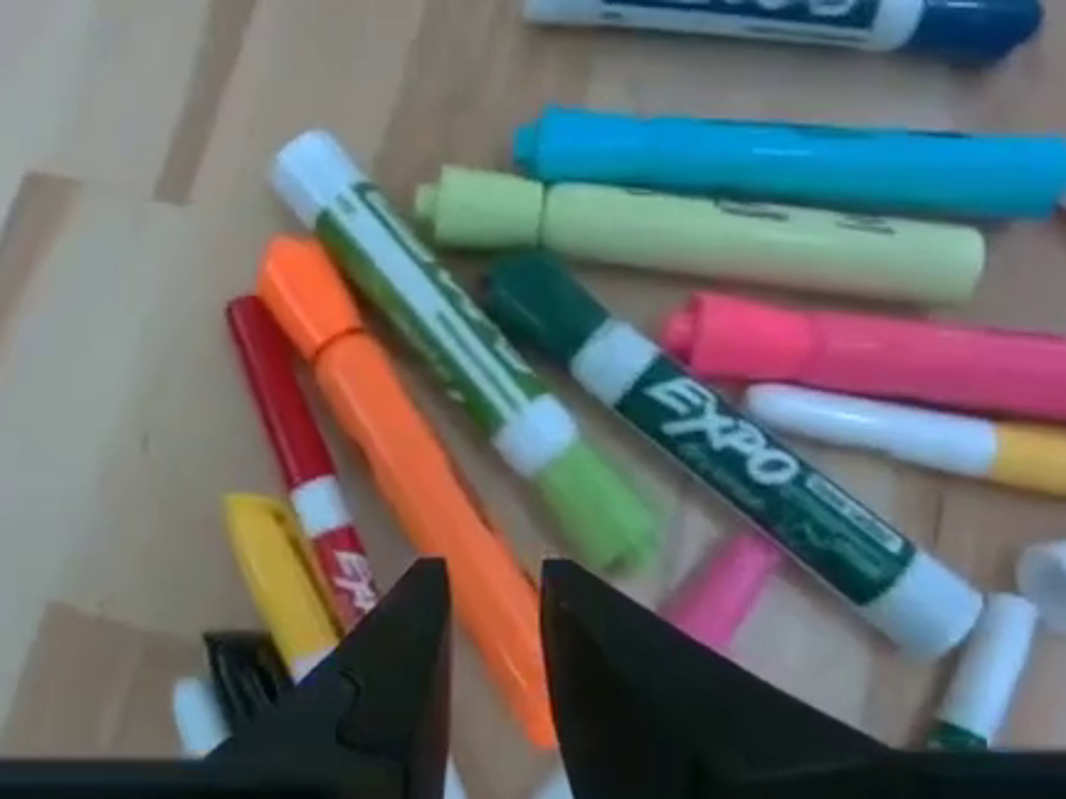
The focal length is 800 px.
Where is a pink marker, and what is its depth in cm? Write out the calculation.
Pixel: (1025, 373)
Opposite edges: (931, 404), (940, 323)
Size in the image = sqrt((940 - 931)^2 + (404 - 323)^2) = 81 px
Physical size: about 1.7 cm
Depth = focal length * physical size / size in the image = 800 * 1.7 / 81 = 16.8 cm
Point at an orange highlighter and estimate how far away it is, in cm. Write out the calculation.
Pixel: (302, 287)
Opposite edges: (393, 504), (452, 468)
Size in the image = sqrt((452 - 393)^2 + (504 - 468)^2) = 69 px
Physical size: about 1.5 cm
Depth = focal length * physical size / size in the image = 800 * 1.5 / 69 = 17.4 cm
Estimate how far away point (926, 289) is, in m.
0.173
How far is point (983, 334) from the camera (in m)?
0.169
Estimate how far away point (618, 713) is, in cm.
7.6
